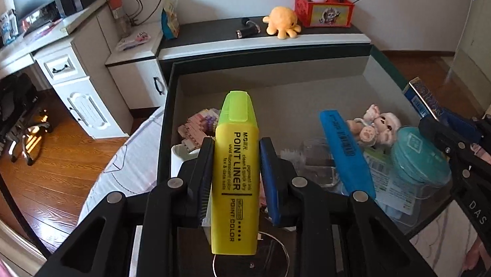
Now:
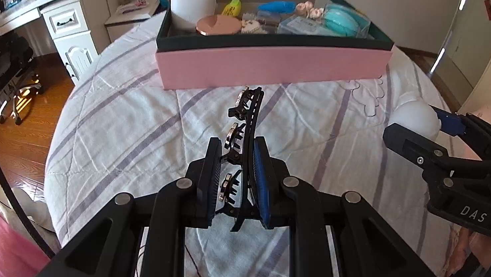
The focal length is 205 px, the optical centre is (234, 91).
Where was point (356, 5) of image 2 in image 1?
[374, 14]
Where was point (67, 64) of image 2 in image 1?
[71, 109]
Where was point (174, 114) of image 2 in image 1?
out of view
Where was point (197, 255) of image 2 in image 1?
out of view
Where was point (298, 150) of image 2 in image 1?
out of view
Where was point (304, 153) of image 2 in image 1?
out of view
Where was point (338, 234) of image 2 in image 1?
on the gripper
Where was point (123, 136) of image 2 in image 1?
out of view
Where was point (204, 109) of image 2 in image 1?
out of view
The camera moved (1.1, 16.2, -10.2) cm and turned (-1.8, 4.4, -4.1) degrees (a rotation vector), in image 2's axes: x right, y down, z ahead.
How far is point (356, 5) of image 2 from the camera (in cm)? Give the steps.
Same point in image 1: (374, 14)
Lens distortion: too large to triangulate
Depth ≈ 141.4 cm
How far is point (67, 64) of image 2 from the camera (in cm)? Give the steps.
Same point in image 1: (71, 109)
Lens distortion: too large to triangulate
Depth ≈ 90.0 cm
